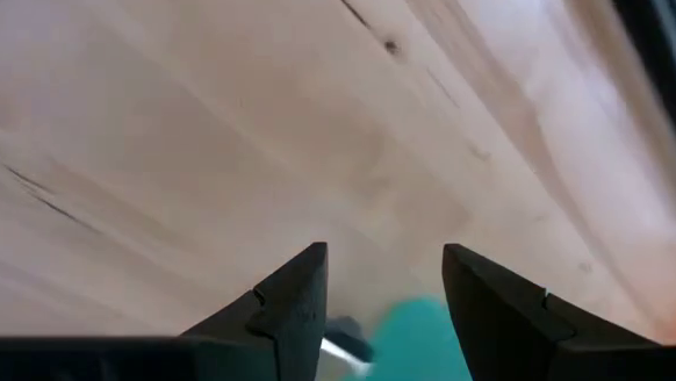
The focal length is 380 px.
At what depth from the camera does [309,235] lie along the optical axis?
0.563 ft

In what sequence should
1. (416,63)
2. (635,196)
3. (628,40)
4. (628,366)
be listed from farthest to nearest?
1. (635,196)
2. (628,40)
3. (416,63)
4. (628,366)

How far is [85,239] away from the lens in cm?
14.1

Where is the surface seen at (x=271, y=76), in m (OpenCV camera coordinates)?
(-0.026, -0.045, 0.151)

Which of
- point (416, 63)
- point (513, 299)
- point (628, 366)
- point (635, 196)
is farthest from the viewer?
point (635, 196)

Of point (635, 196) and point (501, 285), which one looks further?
point (635, 196)

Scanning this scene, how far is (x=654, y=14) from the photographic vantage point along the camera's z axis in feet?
0.660

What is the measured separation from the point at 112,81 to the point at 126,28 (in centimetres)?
1.9

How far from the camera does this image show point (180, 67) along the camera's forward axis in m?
0.139

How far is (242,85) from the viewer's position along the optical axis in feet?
0.484

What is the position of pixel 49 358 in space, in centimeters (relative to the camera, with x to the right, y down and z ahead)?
(-2.6, 1.5, 3.4)

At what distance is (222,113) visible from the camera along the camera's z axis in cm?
14.7

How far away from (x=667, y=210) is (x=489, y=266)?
0.905ft

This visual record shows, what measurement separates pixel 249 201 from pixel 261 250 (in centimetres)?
2.3

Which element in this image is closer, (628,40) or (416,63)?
(416,63)

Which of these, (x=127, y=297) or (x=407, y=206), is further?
(x=407, y=206)

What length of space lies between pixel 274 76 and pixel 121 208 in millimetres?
77

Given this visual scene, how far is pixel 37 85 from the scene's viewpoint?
4.96 inches

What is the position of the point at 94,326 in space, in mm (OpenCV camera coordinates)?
(-96, 54, 149)

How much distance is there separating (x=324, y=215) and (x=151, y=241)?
2.81 inches

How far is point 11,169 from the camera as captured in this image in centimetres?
12.9

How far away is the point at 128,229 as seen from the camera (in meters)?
0.145

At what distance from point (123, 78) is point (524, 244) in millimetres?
219
